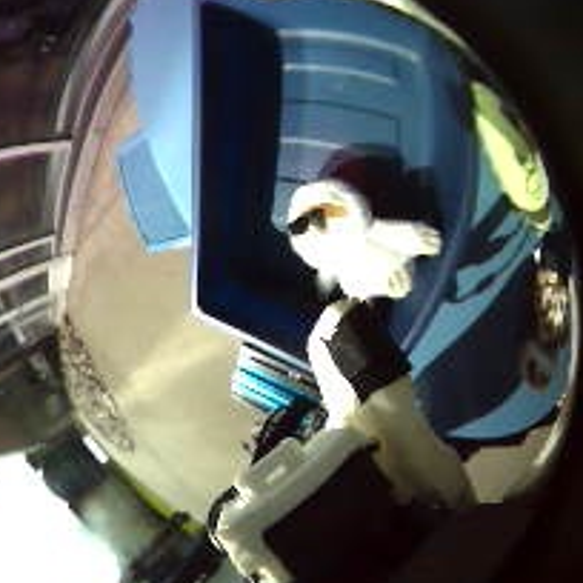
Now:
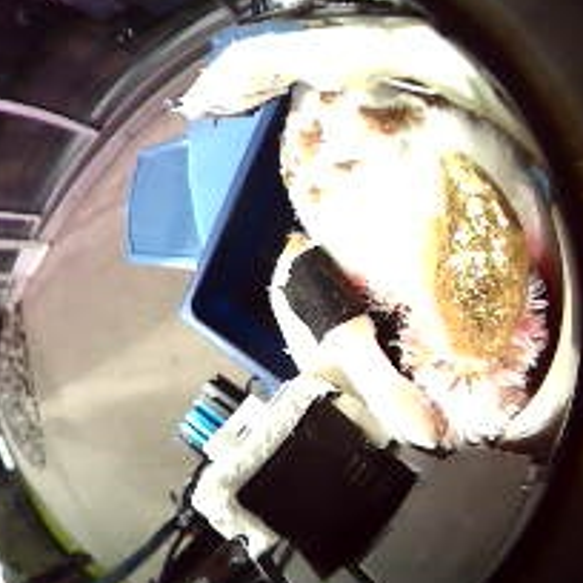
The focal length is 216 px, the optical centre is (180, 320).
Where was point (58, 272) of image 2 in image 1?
[90, 276]
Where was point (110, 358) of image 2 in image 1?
[163, 337]
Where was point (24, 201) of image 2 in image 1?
[33, 227]
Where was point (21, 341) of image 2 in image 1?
[80, 347]
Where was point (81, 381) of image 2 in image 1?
[144, 364]
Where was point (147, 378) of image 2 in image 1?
[201, 345]
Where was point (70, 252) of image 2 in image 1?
[93, 255]
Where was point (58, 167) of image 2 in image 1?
[50, 184]
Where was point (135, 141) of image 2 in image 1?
[110, 131]
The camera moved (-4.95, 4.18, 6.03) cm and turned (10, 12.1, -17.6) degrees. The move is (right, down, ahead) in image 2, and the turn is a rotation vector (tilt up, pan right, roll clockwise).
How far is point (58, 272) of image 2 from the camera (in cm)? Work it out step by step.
In image 1: (90, 276)
Lens distortion: too large to triangulate
Estimated depth: about 215.5 cm
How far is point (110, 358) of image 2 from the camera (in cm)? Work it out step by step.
In image 1: (163, 337)
Lens distortion: small
Corrected for the turn = (163, 337) rotated by (-10, -12.1, 17.6) degrees = (104, 363)
Parallax in x = 104 - 110 = -6 px, too small to triangulate
Estimated depth: about 173.7 cm
